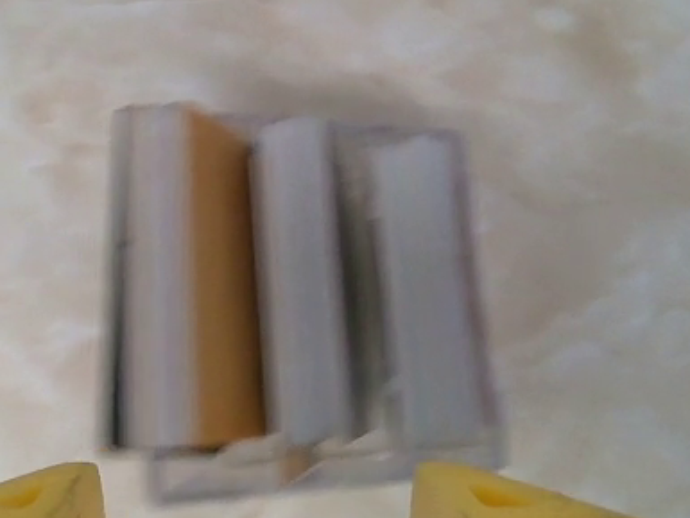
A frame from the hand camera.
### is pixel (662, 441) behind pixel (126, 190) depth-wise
yes

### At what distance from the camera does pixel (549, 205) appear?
28.2 centimeters

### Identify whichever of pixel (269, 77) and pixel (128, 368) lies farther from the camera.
pixel (269, 77)

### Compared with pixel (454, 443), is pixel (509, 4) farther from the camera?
yes

